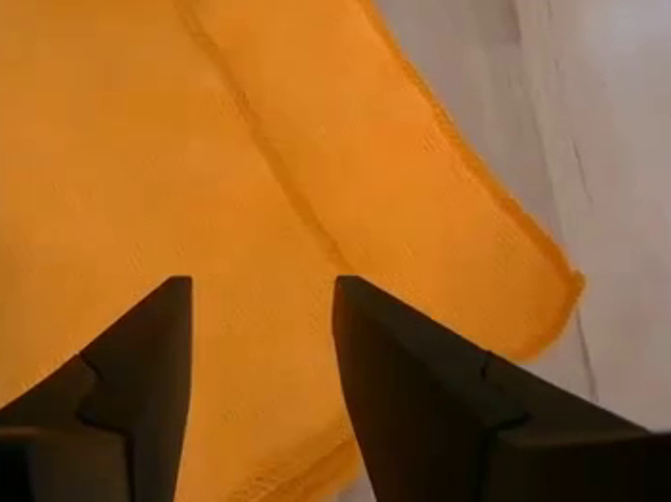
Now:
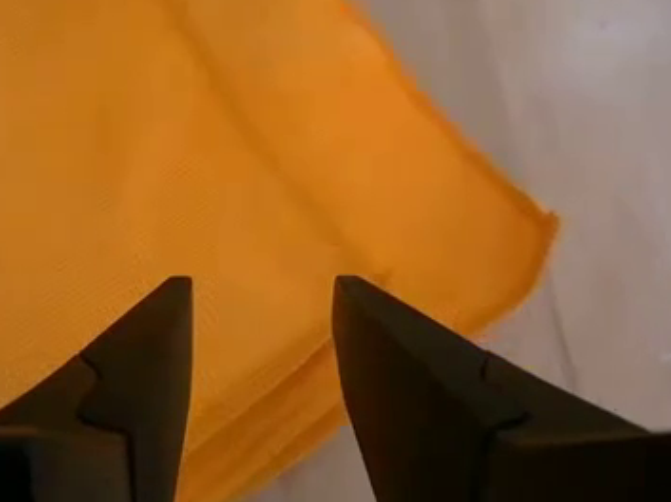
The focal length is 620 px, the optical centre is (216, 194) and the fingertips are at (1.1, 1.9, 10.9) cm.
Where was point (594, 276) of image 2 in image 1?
[619, 318]
